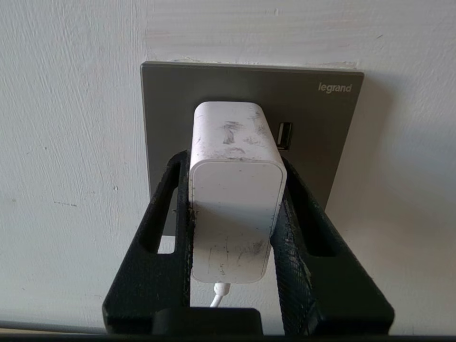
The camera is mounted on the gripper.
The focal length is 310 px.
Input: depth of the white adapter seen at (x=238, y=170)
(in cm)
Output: 9.2 cm or so.
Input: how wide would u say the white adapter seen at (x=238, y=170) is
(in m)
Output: 0.029 m, roughly.
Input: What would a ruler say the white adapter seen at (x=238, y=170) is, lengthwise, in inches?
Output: Approximately 2.8 in.
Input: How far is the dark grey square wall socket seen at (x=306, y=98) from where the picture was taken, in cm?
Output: It's 13.0 cm away.
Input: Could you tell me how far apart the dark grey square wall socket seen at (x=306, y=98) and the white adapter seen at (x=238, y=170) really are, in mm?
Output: Roughly 58 mm in a straight line.
